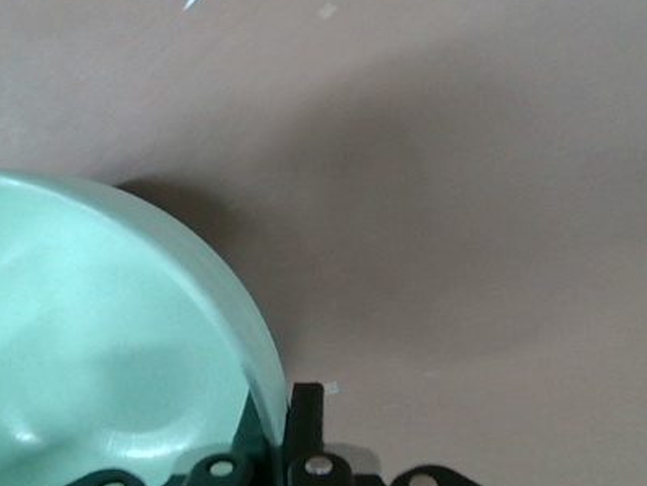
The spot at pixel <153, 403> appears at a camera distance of 19.8 centimetres.
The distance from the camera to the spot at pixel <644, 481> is 29.9 centimetres.
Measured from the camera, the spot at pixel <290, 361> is 30.9 centimetres away.
